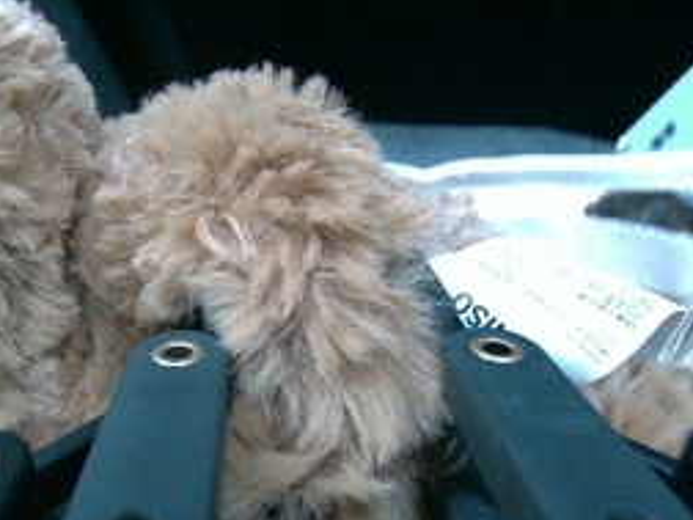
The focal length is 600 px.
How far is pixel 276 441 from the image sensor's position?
7.9 centimetres

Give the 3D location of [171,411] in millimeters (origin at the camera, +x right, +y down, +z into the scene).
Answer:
(-20, 17, 65)

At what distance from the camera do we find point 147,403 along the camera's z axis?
0.066 meters

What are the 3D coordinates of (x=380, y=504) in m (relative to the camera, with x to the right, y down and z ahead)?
(0.004, 0.031, 0.076)

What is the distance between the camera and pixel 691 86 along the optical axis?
30.8 cm

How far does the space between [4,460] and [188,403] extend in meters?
0.020

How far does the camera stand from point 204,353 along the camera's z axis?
0.077 meters

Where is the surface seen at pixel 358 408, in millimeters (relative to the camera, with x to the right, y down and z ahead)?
(1, 20, 80)

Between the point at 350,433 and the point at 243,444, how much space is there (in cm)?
1.4

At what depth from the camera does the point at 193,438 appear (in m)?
0.061

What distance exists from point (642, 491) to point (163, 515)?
0.144 feet

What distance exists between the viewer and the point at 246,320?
0.269 ft

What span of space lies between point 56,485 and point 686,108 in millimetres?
324

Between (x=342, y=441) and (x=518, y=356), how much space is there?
0.084 ft

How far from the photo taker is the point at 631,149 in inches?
12.85

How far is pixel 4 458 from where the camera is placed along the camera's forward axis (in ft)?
0.192

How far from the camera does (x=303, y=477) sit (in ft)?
0.249

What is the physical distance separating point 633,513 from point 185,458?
0.042 m
